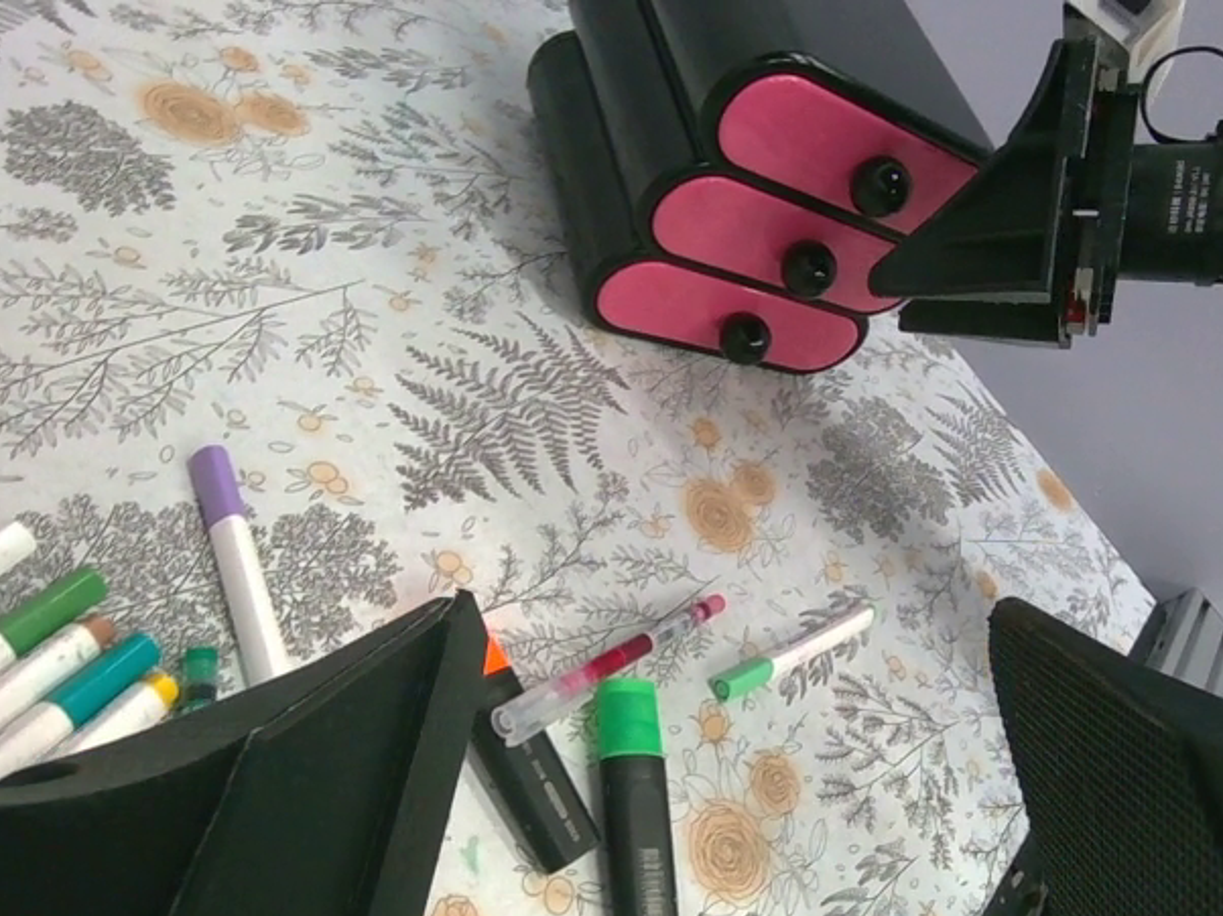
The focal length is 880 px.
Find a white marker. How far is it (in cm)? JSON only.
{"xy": [263, 655], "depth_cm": 28.4}
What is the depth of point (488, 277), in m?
0.46
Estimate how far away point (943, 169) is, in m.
0.45
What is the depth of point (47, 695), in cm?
24.7
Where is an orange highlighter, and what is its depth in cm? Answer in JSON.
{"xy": [527, 780], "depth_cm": 31.0}
